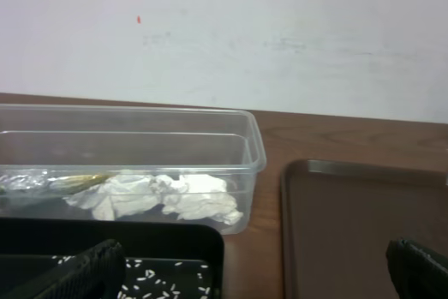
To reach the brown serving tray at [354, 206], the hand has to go right.
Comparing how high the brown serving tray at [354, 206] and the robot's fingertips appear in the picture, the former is higher.
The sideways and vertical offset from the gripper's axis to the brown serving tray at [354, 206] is 13.4 cm to the right and 15.4 cm down.
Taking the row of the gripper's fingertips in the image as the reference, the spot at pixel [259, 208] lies above it.
